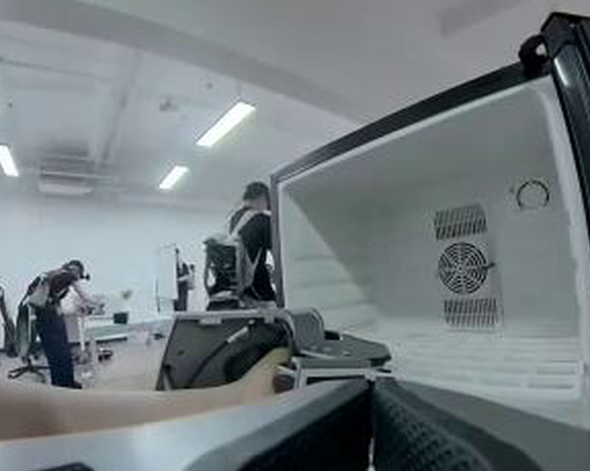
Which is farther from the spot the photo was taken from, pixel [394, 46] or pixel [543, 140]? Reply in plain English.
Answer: As for pixel [394, 46] and pixel [543, 140], the farther away is pixel [394, 46].
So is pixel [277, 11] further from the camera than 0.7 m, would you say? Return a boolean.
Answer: True
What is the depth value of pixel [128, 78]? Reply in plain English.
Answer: In camera coordinates, pixel [128, 78] has a depth of 3.01 m.
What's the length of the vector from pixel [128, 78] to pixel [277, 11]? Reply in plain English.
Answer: The vector from pixel [128, 78] to pixel [277, 11] has a length of 2.23 m.
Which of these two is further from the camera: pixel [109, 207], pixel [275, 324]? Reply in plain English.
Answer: Comparing pixel [275, 324] and pixel [109, 207], the more distant object is pixel [109, 207].
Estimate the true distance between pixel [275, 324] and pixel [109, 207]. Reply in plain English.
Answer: Pixel [109, 207] lies at a distance from pixel [275, 324] of about 5.62 m.
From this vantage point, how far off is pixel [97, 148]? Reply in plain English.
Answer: In this image, the depth of pixel [97, 148] is roughly 4.22 m.
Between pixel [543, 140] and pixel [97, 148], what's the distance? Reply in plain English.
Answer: The segment joining pixel [543, 140] and pixel [97, 148] has a length of 5.17 m.
